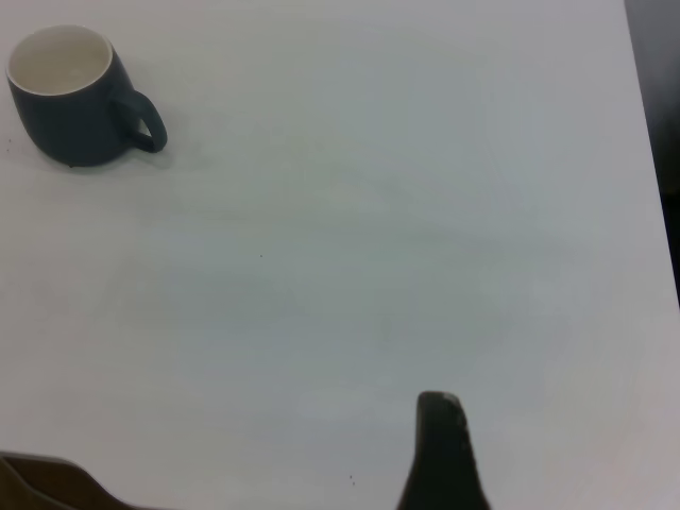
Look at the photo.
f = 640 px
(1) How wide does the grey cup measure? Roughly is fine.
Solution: 10 cm
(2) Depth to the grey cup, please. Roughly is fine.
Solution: 50 cm
